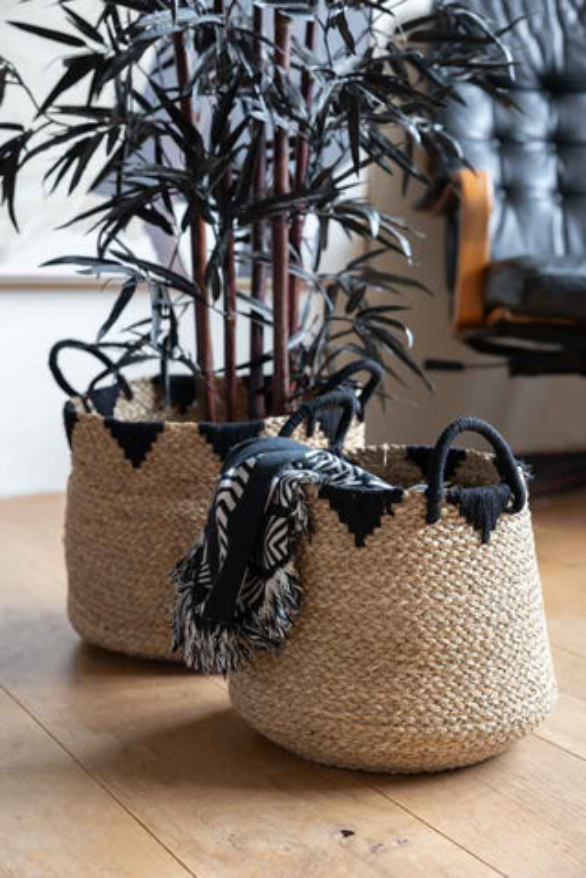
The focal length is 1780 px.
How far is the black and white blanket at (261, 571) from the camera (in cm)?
198.7
